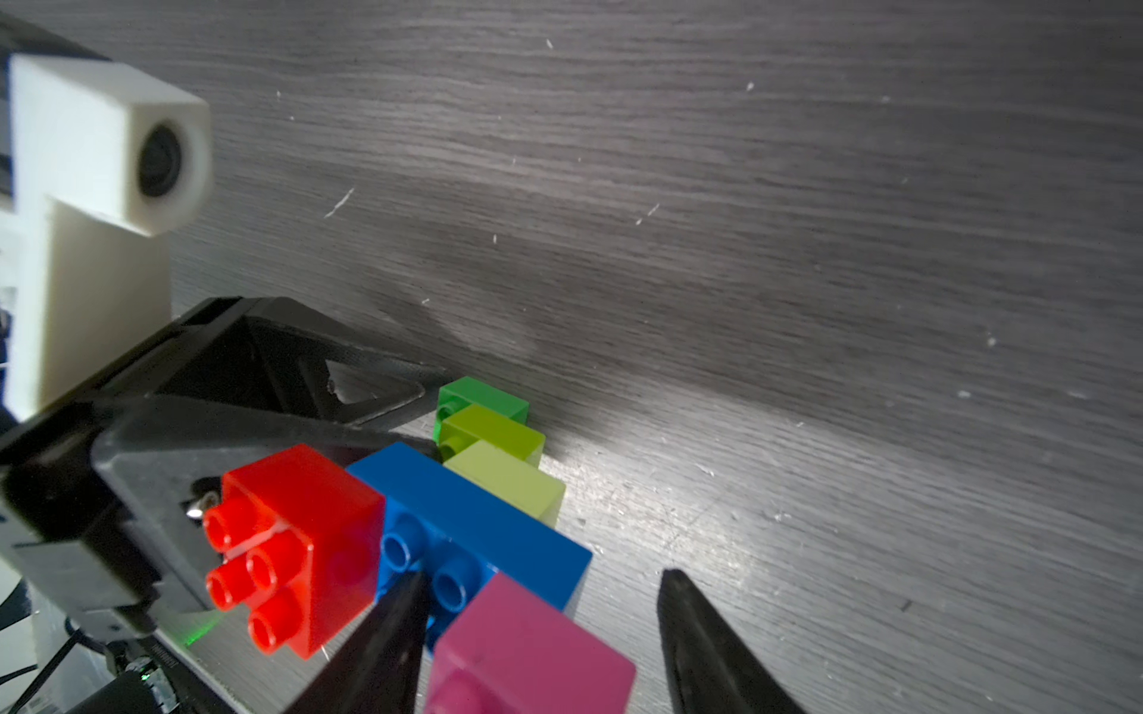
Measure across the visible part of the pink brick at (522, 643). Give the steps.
Real size ≈ 3.0 cm
Edges: (437, 643), (605, 643)
Apparent size = 605 − 437 = 168 px
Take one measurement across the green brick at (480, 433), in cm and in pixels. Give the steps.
Real size ≈ 3.6 cm
Edges: (441, 430), (544, 438)
Apparent size = √((544 − 441)² + (438 − 430)²) = 103 px
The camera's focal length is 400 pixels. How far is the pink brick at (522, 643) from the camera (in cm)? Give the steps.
Distance from the camera = focal length × real size / apparent size = 400 × 3.0 / 168 = 7.1 cm
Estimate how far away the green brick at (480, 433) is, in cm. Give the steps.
Distance from the camera = focal length × real size / apparent size = 400 × 3.6 / 103 = 14.0 cm
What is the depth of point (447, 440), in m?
0.132
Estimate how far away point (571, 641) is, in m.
0.074
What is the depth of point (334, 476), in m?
0.096
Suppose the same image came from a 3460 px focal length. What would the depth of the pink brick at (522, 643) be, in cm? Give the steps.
Distance from the camera = focal length × real size / apparent size = 3460 × 3.0 / 168 = 61.8 cm
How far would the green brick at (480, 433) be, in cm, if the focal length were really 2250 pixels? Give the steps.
Distance from the camera = focal length × real size / apparent size = 2250 × 3.6 / 103 = 78.6 cm
